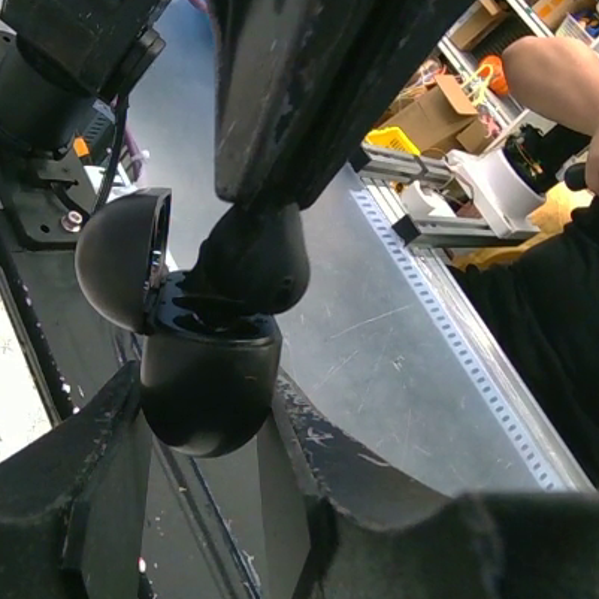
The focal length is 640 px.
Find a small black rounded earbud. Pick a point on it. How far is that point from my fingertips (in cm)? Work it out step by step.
Where the fingertips would meet: pixel (202, 376), depth ≈ 14.9 cm
Small black rounded earbud: pixel (211, 386), depth ≈ 10.4 cm
Ahead = object depth − fingertip depth = 10.4 − 14.9 = -4.5 cm
Right of the fingertips ≈ 0.2 cm
Down from the fingertips ≈ -0.4 cm
Straight-line distance = √(ahead² + right² + down²) = √((-4.5)² + 0.2² + (-0.4)²) = 4.5 cm
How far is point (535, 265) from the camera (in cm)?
103.1
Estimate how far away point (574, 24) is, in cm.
333.9
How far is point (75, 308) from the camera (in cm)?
38.9
